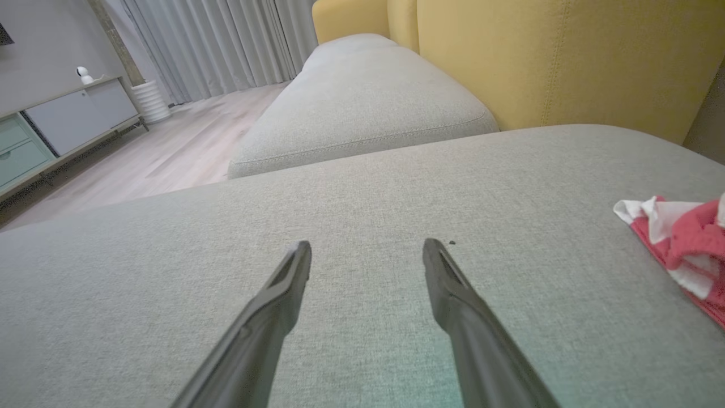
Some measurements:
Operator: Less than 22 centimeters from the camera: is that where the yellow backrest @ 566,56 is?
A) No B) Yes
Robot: A) No
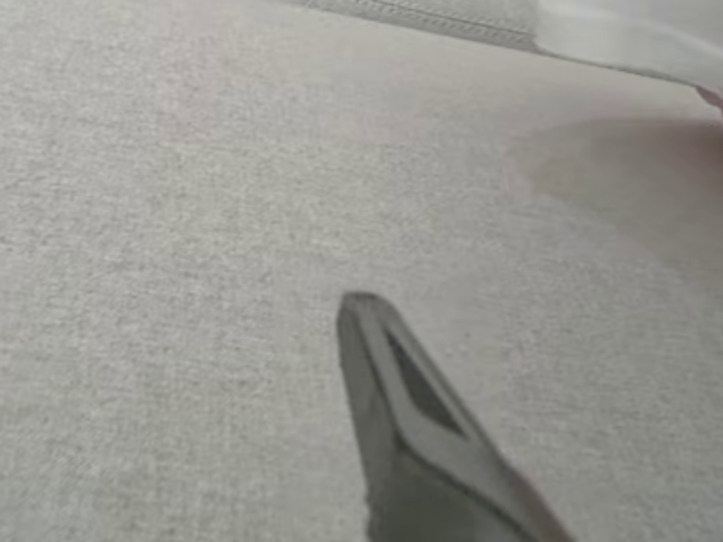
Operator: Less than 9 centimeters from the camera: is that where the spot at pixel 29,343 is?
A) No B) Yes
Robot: A) No
